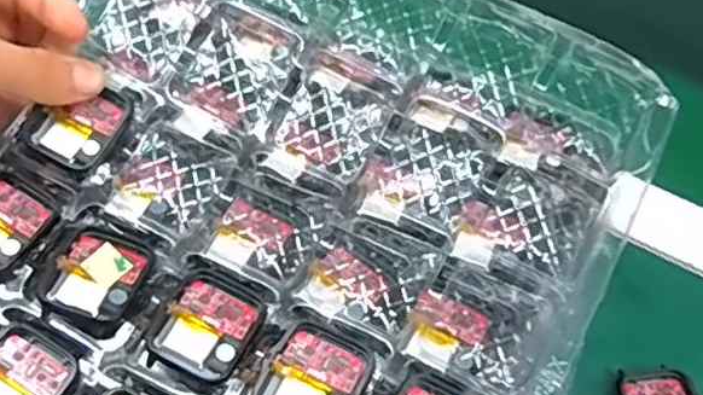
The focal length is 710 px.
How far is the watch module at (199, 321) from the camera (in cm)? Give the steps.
Endpoints: (228, 281), (179, 369)
Actual size ≈ 4.0 cm
Size in pixels = √((228 − 179)² + (369 − 281)²) = 101 px
Distance = focal length × actual size / size in pixels = 710 × 4.0 / 101 = 28.1 cm
